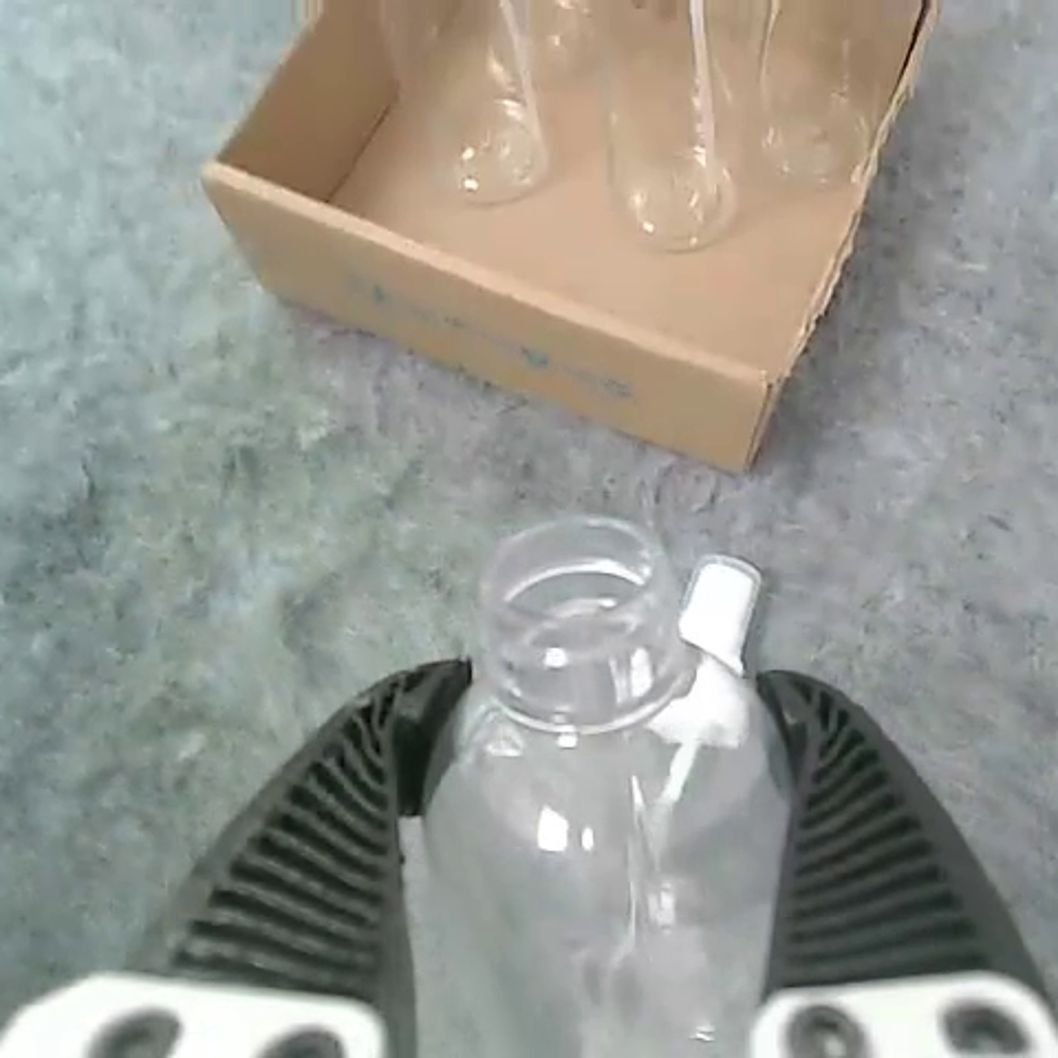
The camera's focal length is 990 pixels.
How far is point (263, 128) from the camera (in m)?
0.272
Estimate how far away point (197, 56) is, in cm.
34.9
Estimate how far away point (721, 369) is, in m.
0.233
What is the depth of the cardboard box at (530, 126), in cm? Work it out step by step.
Actual size ≈ 16.5 cm
Edges: (296, 41), (852, 243)
Size in pixels = √((852 − 296)² + (243 − 41)²) = 592 px
Distance from the camera = focal length × actual size ÷ size in pixels = 990 × 16.5 ÷ 592 = 27.6 cm
